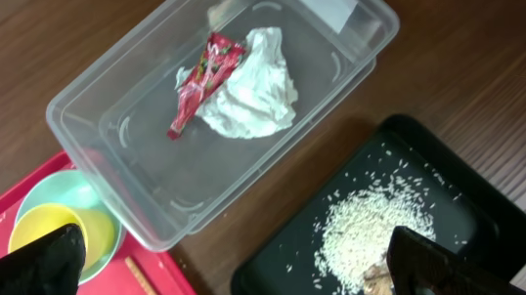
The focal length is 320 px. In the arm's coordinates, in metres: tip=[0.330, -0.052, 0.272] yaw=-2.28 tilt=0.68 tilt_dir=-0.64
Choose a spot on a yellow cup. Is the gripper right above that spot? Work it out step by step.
Yellow cup: at (48, 216)
Spot straight below the gripper: (250, 215)
Gap right in the picture ≈ -0.212 m
Gap up in the picture ≈ -0.002 m
Picture right, in the arm's axes = (cos(yaw), sin(yaw)) = (cos(-2.28), sin(-2.28)) = (-0.651, -0.759)
Picture up, in the arm's axes = (-sin(yaw), cos(yaw)) = (0.759, -0.651)
Move = gap right × picture right + gap up × picture up = -0.212 × (-0.651, -0.759) + (-0.002) × (0.759, -0.651) = (0.136, 0.162) m
Goal = tip + move = (0.330, -0.052) + (0.136, 0.162) = (0.466, 0.110) m
Length of the move = √(0.136² + 0.162²) = 0.212 m
Lined up (within 0.02 m)? 0.212 ≥ 0.02, so no
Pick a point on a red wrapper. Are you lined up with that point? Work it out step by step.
Red wrapper: at (220, 60)
Spot straight below the gripper: (250, 215)
Gap right in the picture ≈ -0.034 m
Gap up in the picture ≈ 0.178 m
Picture right, in the arm's axes = (cos(yaw), sin(yaw)) = (cos(-2.28), sin(-2.28)) = (-0.651, -0.759)
Picture up, in the arm's axes = (-sin(yaw), cos(yaw)) = (0.759, -0.651)
Move = gap right × picture right + gap up × picture up = -0.034 × (-0.651, -0.759) + 0.178 × (0.759, -0.651) = (0.157, -0.090) m
Goal = tip + move = (0.330, -0.052) + (0.157, -0.090) = (0.487, -0.142) m
Length of the move = √(0.157² + (-0.090)²) = 0.181 m
Lined up (within 0.02 m)? 0.181 ≥ 0.02, so no
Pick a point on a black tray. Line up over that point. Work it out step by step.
Black tray: at (480, 219)
Spot straight below the gripper: (250, 215)
Gap right in the picture ≈ 0.259 m
Gap up in the picture ≈ -0.003 m
Picture right, in the arm's axes = (cos(yaw), sin(yaw)) = (cos(-2.28), sin(-2.28)) = (-0.651, -0.759)
Picture up, in the arm's axes = (-sin(yaw), cos(yaw)) = (0.759, -0.651)
Move = gap right × picture right + gap up × picture up = 0.259 × (-0.651, -0.759) + (-0.003) × (0.759, -0.651) = (-0.171, -0.195) m
Goal = tip + move = (0.330, -0.052) + (-0.171, -0.195) = (0.159, -0.247) m
Length of the move = √((-0.171)² + (-0.195)²) = 0.259 m
Already lined up (within 0.02 m)? 0.259 ≥ 0.02, so no
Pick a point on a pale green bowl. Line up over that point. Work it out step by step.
Pale green bowl: at (64, 189)
Spot straight below the gripper: (250, 215)
Gap right in the picture ≈ -0.218 m
Gap up in the picture ≈ 0.027 m
Picture right, in the arm's axes = (cos(yaw), sin(yaw)) = (cos(-2.28), sin(-2.28)) = (-0.651, -0.759)
Picture up, in the arm's axes = (-sin(yaw), cos(yaw)) = (0.759, -0.651)
Move = gap right × picture right + gap up × picture up = -0.218 × (-0.651, -0.759) + 0.027 × (0.759, -0.651) = (0.162, 0.148) m
Goal = tip + move = (0.330, -0.052) + (0.162, 0.148) = (0.492, 0.096) m
Length of the move = √(0.162² + 0.148²) = 0.219 m
Already lined up (within 0.02 m)? 0.219 ≥ 0.02, so no
